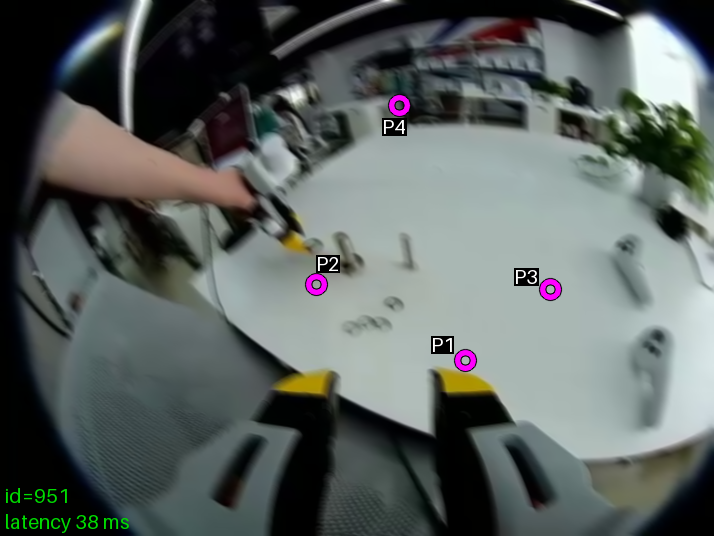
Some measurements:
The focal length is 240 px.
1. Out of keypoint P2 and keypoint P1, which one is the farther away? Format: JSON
{"answer": "keypoint P2"}
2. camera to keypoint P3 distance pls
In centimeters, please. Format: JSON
{"answer_cm": 26.3}
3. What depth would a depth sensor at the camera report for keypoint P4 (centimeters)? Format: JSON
{"answer_cm": 334.8}
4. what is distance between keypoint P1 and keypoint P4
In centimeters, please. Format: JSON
{"answer_cm": 426.9}
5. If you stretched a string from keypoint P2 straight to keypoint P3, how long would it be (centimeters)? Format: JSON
{"answer_cm": 36.2}
